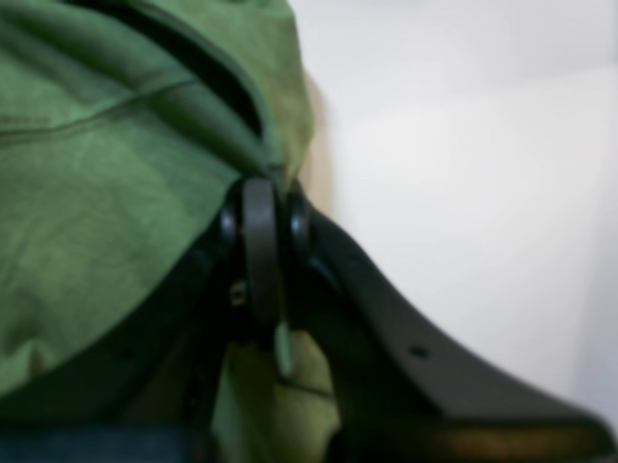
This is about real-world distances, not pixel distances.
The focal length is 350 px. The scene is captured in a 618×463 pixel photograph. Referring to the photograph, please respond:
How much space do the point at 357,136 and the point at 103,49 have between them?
0.090 m

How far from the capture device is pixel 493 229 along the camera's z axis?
138mm

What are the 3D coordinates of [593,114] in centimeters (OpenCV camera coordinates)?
(11.4, -4.7, 15.2)

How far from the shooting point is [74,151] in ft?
0.360

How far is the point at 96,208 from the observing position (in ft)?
0.360

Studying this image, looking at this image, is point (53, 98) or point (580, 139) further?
point (580, 139)

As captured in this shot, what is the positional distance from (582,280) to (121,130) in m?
0.178

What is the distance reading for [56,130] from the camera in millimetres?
109

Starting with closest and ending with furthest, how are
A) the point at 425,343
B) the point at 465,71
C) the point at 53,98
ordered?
1. the point at 425,343
2. the point at 53,98
3. the point at 465,71

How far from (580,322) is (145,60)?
0.182 meters

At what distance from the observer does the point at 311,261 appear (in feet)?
0.288

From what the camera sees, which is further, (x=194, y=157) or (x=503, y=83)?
(x=503, y=83)

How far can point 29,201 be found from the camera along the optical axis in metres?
0.108

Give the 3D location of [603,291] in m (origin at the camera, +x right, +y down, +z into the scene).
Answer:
(0.113, 0.023, 0.146)

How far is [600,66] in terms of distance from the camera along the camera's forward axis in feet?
0.508

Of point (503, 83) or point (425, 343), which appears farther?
point (503, 83)

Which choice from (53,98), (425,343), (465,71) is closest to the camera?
(425,343)

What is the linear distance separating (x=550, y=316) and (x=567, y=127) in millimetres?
75

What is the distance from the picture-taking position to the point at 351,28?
0.133 meters

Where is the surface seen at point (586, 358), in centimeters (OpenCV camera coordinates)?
(10.5, 4.8, 14.3)

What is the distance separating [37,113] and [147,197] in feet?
0.151

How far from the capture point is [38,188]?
4.25 inches

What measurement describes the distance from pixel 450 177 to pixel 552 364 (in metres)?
0.079
